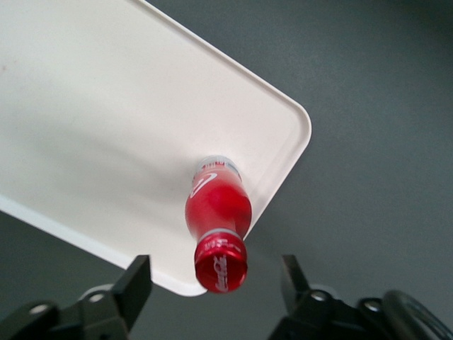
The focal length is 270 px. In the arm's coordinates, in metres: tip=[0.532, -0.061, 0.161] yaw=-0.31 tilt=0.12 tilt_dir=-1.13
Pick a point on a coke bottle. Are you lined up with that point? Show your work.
Coke bottle: pixel (217, 223)
Spot straight below the gripper: (212, 264)
Offset right in the image ≈ 0.005 m
Offset up in the image ≈ 0.014 m
Image right, in the arm's axes = (cos(yaw), sin(yaw)) = (cos(-0.31), sin(-0.31)) = (0.952, -0.305)
Image up, in the arm's axes = (-sin(yaw), cos(yaw)) = (0.305, 0.952)
Move = offset right × image right + offset up × image up = 0.005 × (0.952, -0.305) + 0.014 × (0.305, 0.952) = (0.009, 0.012) m
New position = tip + move = (0.532, -0.061) + (0.009, 0.012) = (0.541, -0.049) m
Distance to move = √(0.009² + 0.012²) = 0.015 m
Lined up (within 0.02 m)? 0.015 < 0.02, so yes
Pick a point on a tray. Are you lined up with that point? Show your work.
Tray: pixel (92, 127)
Spot straight below the gripper: (212, 264)
Offset right in the image ≈ -0.121 m
Offset up in the image ≈ 0.070 m
Image right, in the arm's axes = (cos(yaw), sin(yaw)) = (cos(-0.31), sin(-0.31)) = (0.952, -0.305)
Image up, in the arm's axes = (-sin(yaw), cos(yaw)) = (0.305, 0.952)
Move = offset right × image right + offset up × image up = -0.121 × (0.952, -0.305) + 0.070 × (0.305, 0.952) = (-0.094, 0.104) m
New position = tip + move = (0.532, -0.061) + (-0.094, 0.104) = (0.438, 0.043) m
Distance to move = √((-0.094)² + 0.104²) = 0.140 m
Lined up (within 0.02 m)? 0.140 ≥ 0.02, so no
